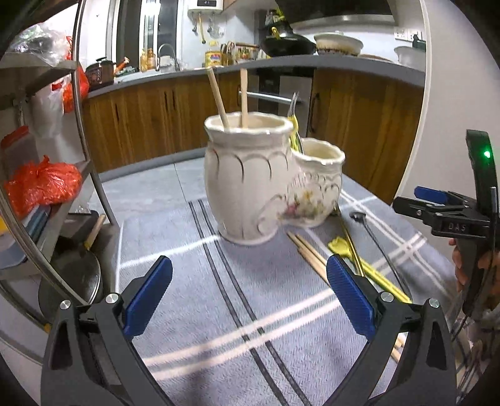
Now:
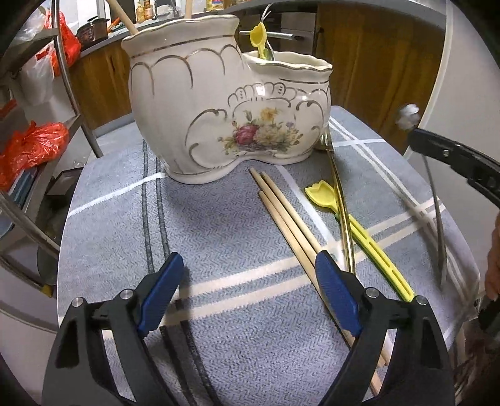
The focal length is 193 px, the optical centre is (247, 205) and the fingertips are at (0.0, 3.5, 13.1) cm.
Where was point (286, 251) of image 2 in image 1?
[324, 285]
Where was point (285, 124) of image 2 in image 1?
[316, 201]
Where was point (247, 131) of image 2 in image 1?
[292, 207]
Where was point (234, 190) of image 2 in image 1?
[280, 248]
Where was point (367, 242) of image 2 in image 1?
[373, 273]
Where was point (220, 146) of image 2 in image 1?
[275, 219]
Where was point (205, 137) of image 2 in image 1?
[270, 213]
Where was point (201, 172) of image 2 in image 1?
[258, 237]
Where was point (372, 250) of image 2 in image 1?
[377, 277]
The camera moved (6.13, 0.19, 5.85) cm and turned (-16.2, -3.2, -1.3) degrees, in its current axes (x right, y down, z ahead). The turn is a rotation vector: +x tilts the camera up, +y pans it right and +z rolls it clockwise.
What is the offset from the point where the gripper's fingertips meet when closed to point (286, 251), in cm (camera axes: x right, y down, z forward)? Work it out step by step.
In image 1: (324, 285)
Lens distortion: too large to triangulate
Depth ~ 12.8 cm
Right of the camera ~ 2.7 cm
Down from the camera ~ 3.2 cm
Offset = (right, down, depth) - fingertips = (2.7, 3.2, 12.8) - (0.0, 3.5, 13.1) = (2.7, -0.3, -0.3) cm
Between the fingers? maybe
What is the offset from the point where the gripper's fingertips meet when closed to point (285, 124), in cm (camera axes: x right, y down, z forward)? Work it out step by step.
In image 1: (316, 201)
Lens distortion: small
Corrected for the turn = (316, 201) rotated by (16.2, 3.2, 1.3) degrees = (333, 146)
Disparity in x = 333 - 285 = 48 px
Pixels from centre = 333 - 247 = 86 px
Depth = (focal length * move right - pixels from centre * move ahead) / disparity = (193 * 6.13 - 86 * 5.85) / 48 = (1183.09 - 503.1) / 48 = 679.99 / 48 = 14.2 cm
Right of the camera ~ 3.0 cm
Down from the camera ~ -6.4 cm
Offset = (right, down, depth) - fingertips = (3.0, -6.4, 14.2) - (0.0, 3.5, 13.1) = (3.0, -9.9, 1.1) cm
Between the fingers? no
